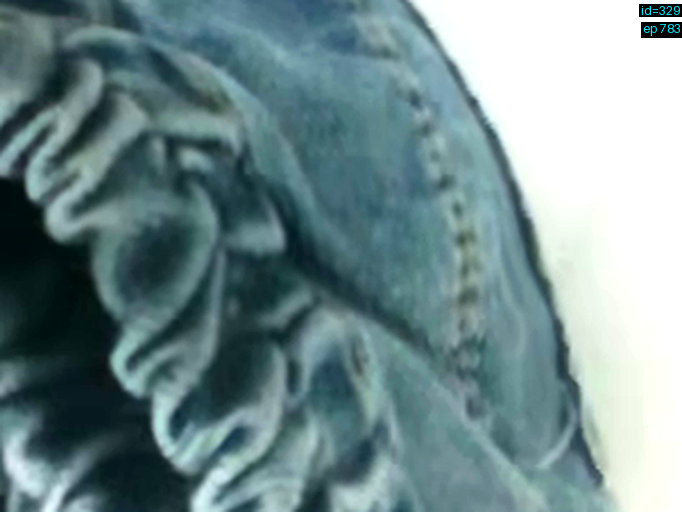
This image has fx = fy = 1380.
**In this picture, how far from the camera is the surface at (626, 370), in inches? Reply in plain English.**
It's 13.7 inches away.

